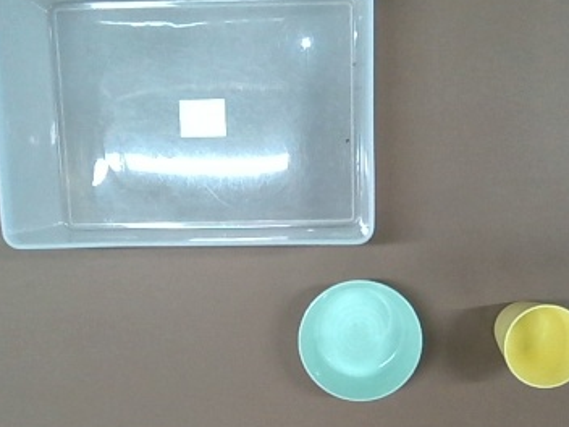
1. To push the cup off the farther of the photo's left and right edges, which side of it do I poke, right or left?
right
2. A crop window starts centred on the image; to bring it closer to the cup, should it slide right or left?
right
